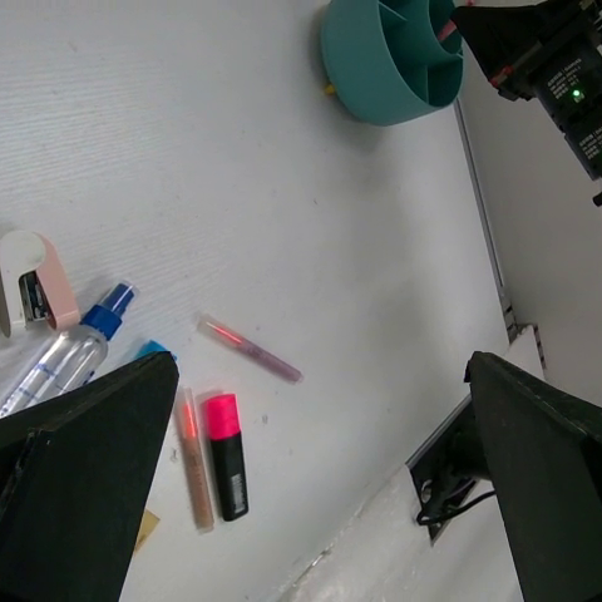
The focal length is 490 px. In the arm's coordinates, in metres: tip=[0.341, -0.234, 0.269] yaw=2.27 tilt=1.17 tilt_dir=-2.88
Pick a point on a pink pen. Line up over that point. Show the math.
Pink pen: at (210, 326)
Going straight down, the gripper lands at: (73, 359)
Gap right in the image ≈ 0.110 m
Gap up in the image ≈ 0.027 m
Image right, in the arm's axes = (cos(yaw), sin(yaw)) = (cos(2.27), sin(2.27)) = (-0.644, 0.765)
Image up, in the arm's axes = (-sin(yaw), cos(yaw)) = (-0.765, -0.644)
Move = gap right * image right + gap up * image up = 0.110 * (-0.644, 0.765) + 0.027 * (-0.765, -0.644) = (-0.091, 0.067) m
Goal = tip + move = (0.341, -0.234) + (-0.091, 0.067) = (0.250, -0.167) m
Length of the move = sqrt((-0.091)^2 + 0.067^2) = 0.113 m
Already lined up (within 0.02 m)? 0.113 >= 0.02, so no
